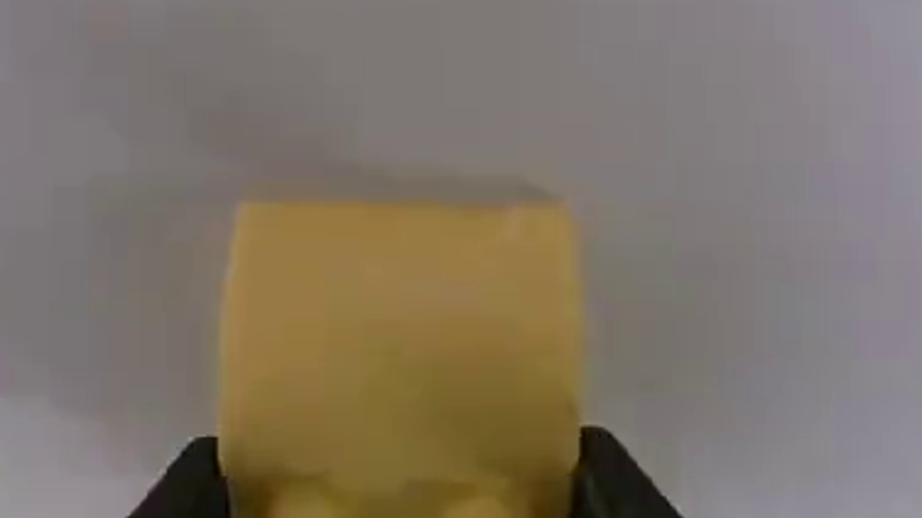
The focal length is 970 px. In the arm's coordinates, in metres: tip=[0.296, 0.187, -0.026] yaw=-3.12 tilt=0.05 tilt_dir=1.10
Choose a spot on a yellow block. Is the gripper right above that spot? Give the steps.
Yellow block: at (403, 330)
Going straight down, the gripper lands at: (412, 487)
Gap right in the image ≈ -0.001 m
Gap up in the image ≈ 0.021 m
Image right, in the arm's axes = (cos(yaw), sin(yaw)) = (cos(-3.12), sin(-3.12)) = (-1.000, -0.022)
Image up, in the arm's axes = (-sin(yaw), cos(yaw)) = (0.022, -1.000)
Move = gap right · image right + gap up · image up = -0.001 · (-1.000, -0.022) + 0.021 · (0.022, -1.000) = (0.001, -0.021) m
New position = tip + move = (0.296, 0.187) + (0.001, -0.021) = (0.297, 0.166) m
Distance to move = √(0.001² + (-0.021)²) = 0.021 m
Lined up (within 0.02 m)? 0.021 ≥ 0.02, so no
